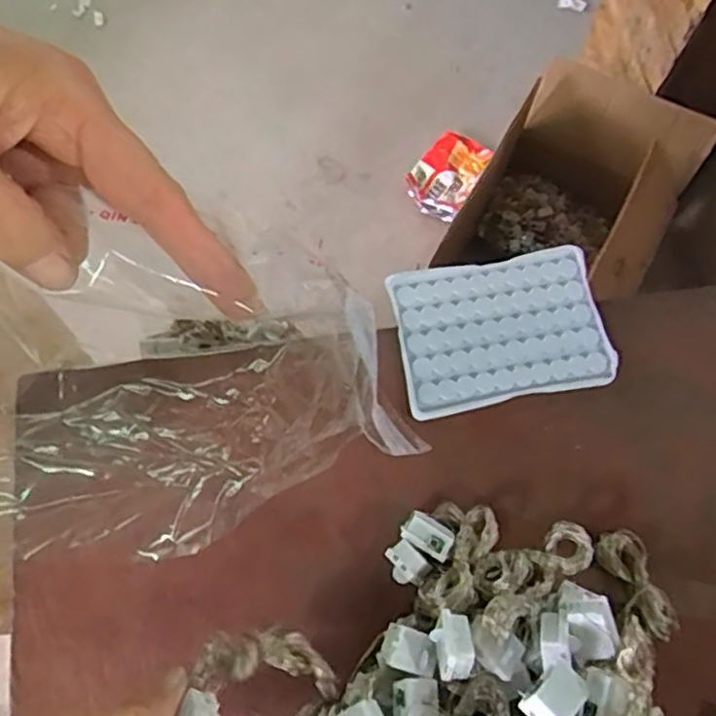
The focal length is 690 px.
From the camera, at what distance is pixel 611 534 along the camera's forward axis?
0.380 meters

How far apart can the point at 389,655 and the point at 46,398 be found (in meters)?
0.243

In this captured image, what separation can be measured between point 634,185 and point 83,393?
903 millimetres

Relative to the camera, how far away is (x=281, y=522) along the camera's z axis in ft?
1.296

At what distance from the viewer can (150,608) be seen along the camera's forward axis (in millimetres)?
372

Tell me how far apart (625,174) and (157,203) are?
3.196ft

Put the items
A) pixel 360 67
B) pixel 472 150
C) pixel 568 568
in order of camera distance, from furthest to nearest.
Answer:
pixel 360 67
pixel 472 150
pixel 568 568

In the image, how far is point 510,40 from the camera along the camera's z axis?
1.494m

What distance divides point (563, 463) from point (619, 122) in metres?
0.833

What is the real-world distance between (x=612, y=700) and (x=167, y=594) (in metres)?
0.229

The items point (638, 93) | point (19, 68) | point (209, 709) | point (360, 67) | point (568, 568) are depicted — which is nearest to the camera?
point (19, 68)

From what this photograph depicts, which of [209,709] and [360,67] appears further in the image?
[360,67]

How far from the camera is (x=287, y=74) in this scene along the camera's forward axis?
1.523 meters

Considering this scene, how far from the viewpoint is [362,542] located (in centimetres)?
39.4

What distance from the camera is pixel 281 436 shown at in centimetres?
34.4

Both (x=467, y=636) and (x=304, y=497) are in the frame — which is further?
(x=304, y=497)

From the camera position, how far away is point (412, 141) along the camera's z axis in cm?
144.7

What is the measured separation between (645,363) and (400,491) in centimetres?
17.3

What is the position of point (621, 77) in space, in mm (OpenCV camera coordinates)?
(415, -443, 1083)

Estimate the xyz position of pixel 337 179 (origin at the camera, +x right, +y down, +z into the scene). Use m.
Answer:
(-0.040, -0.345, 1.328)

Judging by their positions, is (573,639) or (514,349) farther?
(514,349)

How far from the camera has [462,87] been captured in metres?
1.475

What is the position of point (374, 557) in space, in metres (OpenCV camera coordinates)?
(0.009, 0.114, 0.390)
